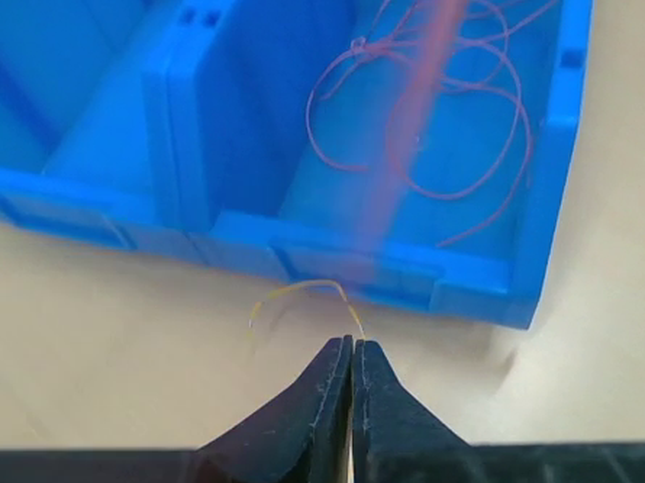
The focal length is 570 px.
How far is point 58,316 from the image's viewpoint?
1.007 feet

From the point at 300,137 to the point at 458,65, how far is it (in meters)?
0.109

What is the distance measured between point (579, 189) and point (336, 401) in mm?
246

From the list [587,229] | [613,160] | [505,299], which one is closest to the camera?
[505,299]

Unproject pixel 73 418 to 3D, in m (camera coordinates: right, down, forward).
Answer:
(-0.119, 0.085, 0.275)

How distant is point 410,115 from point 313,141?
0.060 meters

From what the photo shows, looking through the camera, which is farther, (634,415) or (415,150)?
(415,150)

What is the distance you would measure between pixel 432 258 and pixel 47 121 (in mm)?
255

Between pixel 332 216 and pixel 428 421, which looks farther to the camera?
pixel 332 216

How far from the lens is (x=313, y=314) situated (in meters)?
0.283

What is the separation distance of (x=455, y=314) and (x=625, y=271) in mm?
97

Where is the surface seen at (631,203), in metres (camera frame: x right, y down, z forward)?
(0.162, -0.020, 0.286)

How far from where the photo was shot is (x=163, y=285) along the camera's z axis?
0.306 metres

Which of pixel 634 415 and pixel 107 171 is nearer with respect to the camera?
pixel 634 415

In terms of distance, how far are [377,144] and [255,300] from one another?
11.4 centimetres

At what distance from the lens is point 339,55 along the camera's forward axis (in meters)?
0.366

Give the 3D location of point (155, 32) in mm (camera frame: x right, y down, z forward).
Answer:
(-112, -141, 409)

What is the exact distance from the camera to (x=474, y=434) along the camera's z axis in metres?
0.238

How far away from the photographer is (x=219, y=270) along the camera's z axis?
0.306 metres

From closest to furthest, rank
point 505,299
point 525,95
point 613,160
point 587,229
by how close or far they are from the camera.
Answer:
point 505,299, point 587,229, point 613,160, point 525,95

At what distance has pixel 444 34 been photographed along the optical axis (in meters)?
0.364

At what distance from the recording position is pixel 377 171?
31.8 cm

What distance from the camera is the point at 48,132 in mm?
357
